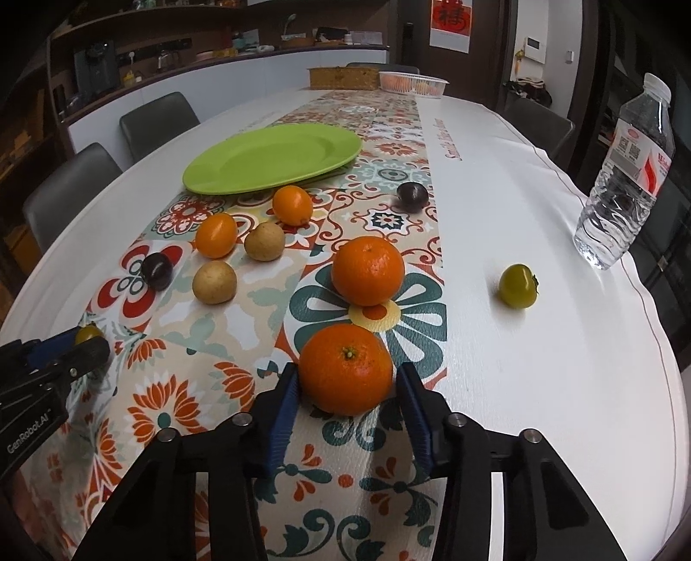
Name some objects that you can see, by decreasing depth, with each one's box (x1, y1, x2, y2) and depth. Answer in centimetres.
brown woven basket: [309, 67, 379, 90]; 73.5 cm
clear plastic container: [379, 71, 449, 98]; 71.5 cm
gray chair: [503, 97, 574, 161]; 41.5 cm
green plate: [183, 123, 361, 195]; 29.4 cm
dark purple grape: [397, 182, 429, 212]; 20.4 cm
dark purple grape: [140, 252, 173, 291]; 15.2 cm
green cherry tomato: [499, 264, 538, 309]; 14.2 cm

